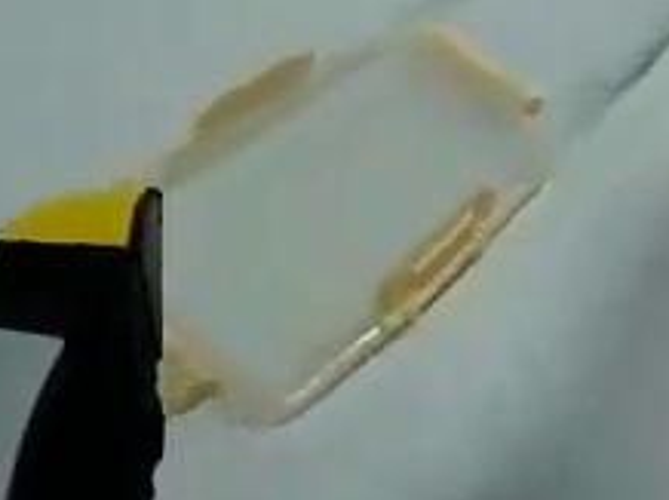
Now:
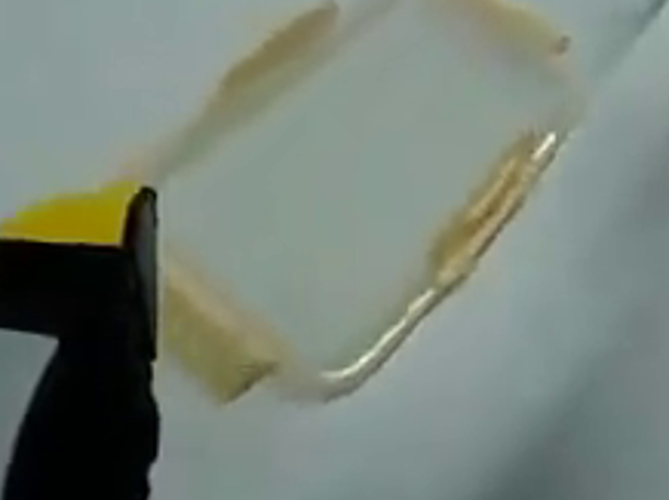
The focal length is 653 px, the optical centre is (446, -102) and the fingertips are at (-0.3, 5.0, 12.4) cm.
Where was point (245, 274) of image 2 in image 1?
[198, 303]
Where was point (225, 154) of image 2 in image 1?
[194, 191]
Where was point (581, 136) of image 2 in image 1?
[545, 195]
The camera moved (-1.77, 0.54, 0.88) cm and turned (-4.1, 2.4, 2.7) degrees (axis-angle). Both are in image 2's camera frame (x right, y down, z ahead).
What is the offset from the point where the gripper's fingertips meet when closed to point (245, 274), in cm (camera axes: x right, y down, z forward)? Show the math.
In image 1: (198, 303)
Lens distortion: too large to triangulate
Depth by eye ≈ 18.3 cm
Right of the camera ≈ -6.7 cm
Down from the camera ≈ 12.5 cm
Offset = (right, down, depth) - fingertips = (-6.7, 12.5, 18.3) - (-0.3, 5.0, 12.4) = (-6.4, 7.5, 5.9) cm
Is that point where the fingertips would close? no
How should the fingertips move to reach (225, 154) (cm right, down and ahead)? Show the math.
In image 1: (194, 191)
Lens distortion: too large to triangulate
Depth by eye ≈ 22.1 cm
Right of the camera ≈ -8.3 cm
Down from the camera ≈ 9.6 cm
Offset = (right, down, depth) - fingertips = (-8.3, 9.6, 22.1) - (-0.3, 5.0, 12.4) = (-8.0, 4.6, 9.7) cm
Is that point where the fingertips would close? no
